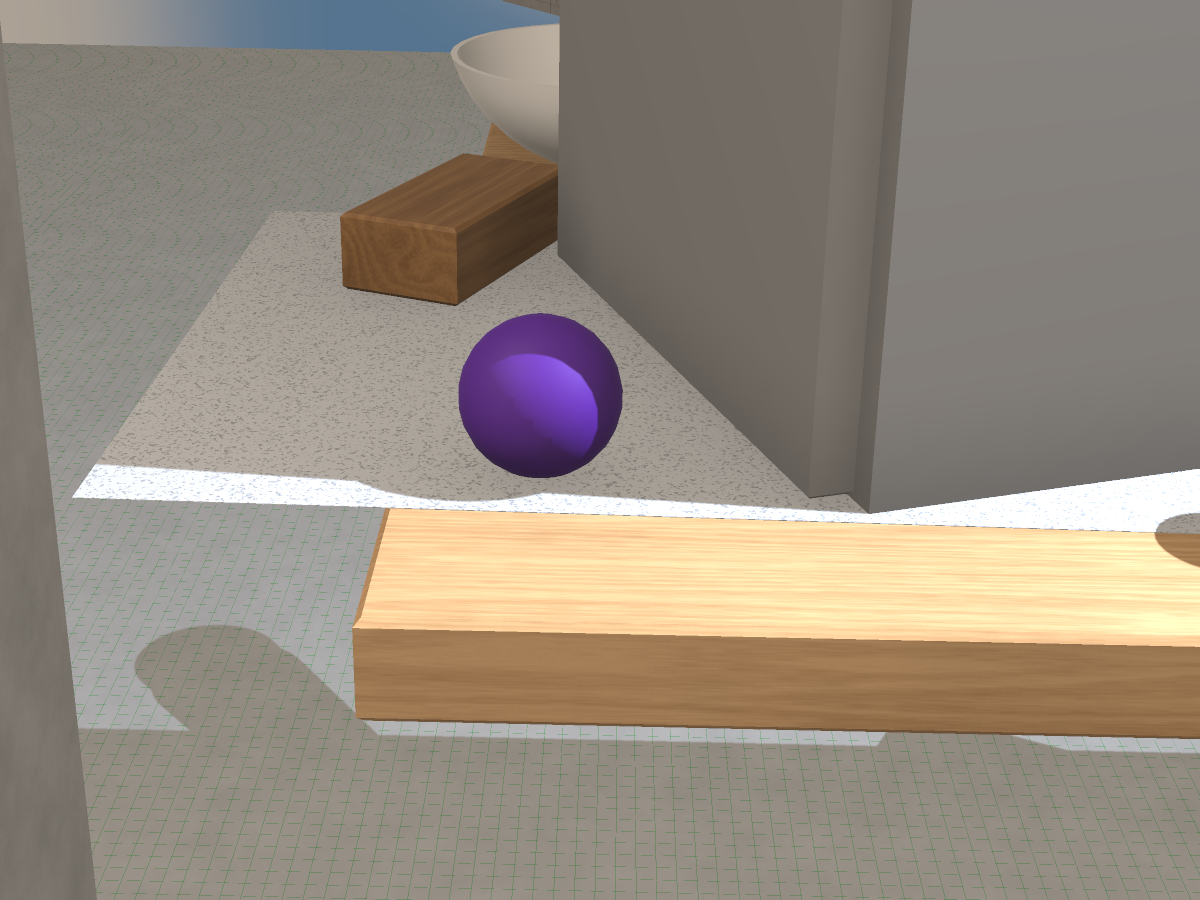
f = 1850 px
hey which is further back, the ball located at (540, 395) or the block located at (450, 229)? That would be the block.
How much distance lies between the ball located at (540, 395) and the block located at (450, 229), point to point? I get 17 centimetres.
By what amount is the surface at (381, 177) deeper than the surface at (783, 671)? About 344 centimetres further away.
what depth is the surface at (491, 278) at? It's 69 centimetres away.
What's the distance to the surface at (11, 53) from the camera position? Roughly 497 centimetres.
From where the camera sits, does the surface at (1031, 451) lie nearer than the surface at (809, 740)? Yes
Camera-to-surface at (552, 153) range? I'd say 83 centimetres.
